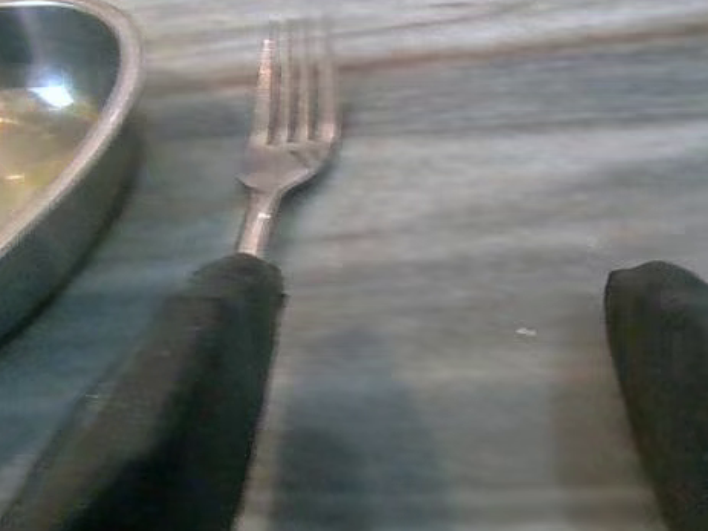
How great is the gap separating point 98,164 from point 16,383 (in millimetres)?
46

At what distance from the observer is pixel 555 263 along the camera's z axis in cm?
11.5

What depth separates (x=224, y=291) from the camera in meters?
0.09

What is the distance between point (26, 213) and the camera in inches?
4.27

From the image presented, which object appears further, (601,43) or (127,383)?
(601,43)

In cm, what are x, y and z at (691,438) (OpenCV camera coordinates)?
(4.0, 2.0, 7.1)

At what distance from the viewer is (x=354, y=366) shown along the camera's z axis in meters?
0.11

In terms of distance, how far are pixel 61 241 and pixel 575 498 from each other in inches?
4.01

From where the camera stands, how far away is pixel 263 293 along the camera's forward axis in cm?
9.4

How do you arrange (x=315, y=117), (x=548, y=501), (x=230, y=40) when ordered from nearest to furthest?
1. (x=548, y=501)
2. (x=315, y=117)
3. (x=230, y=40)

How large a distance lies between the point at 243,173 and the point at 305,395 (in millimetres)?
67

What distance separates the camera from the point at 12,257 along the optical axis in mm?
109

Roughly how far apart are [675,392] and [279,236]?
0.09 meters

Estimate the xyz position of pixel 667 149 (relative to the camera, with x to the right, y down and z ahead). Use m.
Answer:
(0.067, -0.025, 0.128)

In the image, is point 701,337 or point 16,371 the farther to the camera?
point 16,371

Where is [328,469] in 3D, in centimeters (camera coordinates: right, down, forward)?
(-0.4, 3.2, 10.0)

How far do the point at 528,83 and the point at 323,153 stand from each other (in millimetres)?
56

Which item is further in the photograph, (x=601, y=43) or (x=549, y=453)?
(x=601, y=43)

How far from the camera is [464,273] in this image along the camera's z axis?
119mm

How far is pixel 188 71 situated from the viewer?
0.656 feet

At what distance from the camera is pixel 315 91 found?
0.17m

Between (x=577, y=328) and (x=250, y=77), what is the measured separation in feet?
0.42

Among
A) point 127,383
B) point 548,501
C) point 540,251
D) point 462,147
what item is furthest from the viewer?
point 462,147
